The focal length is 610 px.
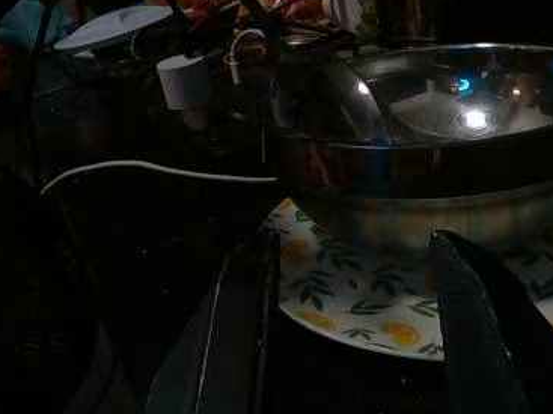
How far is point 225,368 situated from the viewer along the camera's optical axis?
74 mm

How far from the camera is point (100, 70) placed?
840 mm

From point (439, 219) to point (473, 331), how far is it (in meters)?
0.147

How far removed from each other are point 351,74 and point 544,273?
0.413ft

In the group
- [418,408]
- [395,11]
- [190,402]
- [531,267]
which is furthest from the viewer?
[395,11]

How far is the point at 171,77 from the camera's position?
42.1 centimetres

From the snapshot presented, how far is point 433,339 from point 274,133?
0.106 m

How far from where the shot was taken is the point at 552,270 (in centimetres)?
25.3

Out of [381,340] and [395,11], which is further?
[395,11]

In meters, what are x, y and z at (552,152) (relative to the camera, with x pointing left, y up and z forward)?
(-0.099, 0.019, 0.213)

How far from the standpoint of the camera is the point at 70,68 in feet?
2.948

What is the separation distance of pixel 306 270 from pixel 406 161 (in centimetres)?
8.6

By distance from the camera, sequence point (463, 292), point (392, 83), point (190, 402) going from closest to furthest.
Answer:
point (190, 402)
point (463, 292)
point (392, 83)

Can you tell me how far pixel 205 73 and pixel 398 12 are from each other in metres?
0.198

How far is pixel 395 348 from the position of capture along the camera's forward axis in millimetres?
220

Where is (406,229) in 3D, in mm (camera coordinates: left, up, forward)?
(-50, -8, 236)

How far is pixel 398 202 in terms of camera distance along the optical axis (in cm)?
22.7

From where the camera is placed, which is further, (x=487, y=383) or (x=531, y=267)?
(x=531, y=267)

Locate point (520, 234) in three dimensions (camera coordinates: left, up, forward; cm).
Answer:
(-9.7, -1.1, 23.9)

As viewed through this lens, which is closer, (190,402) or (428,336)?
(190,402)

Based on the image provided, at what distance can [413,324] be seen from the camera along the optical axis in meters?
0.234

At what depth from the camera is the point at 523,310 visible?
0.082 meters

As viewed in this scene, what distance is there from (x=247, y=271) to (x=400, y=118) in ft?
0.767
